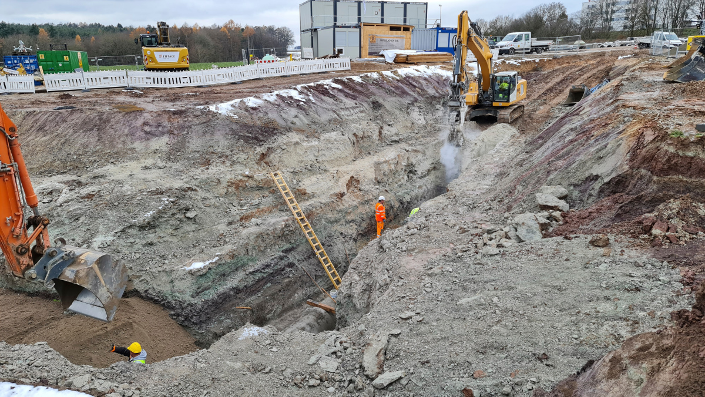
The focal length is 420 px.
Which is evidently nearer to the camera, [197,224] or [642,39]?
[197,224]

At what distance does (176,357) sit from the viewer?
6707mm

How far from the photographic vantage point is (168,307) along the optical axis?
9367mm

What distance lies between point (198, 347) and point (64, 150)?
761cm

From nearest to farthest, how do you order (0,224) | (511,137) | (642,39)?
(0,224), (511,137), (642,39)

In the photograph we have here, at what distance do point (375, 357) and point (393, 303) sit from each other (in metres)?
1.40

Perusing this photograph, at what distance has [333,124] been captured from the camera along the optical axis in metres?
16.0

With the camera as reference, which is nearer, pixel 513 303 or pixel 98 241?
pixel 513 303

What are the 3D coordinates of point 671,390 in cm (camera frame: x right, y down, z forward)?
(231, 140, 302)

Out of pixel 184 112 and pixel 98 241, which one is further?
pixel 184 112

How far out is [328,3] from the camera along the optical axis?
39000 mm

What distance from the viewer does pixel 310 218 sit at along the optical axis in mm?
12648

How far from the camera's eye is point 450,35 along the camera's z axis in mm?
36750

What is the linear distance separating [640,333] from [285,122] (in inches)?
487

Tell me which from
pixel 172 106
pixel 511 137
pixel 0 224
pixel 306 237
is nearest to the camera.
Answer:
pixel 0 224

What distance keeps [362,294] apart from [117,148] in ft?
29.2

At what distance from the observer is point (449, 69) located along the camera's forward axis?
87.6 feet

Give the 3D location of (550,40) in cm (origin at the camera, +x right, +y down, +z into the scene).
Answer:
(2127, -1703, 4475)

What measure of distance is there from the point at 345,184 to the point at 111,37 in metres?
49.8

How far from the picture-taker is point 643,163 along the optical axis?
25.5 feet

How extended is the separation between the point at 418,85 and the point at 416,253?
15.7 m

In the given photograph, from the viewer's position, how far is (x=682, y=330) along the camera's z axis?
340cm

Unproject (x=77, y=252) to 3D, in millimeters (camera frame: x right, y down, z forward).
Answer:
(-3921, 774, 5926)
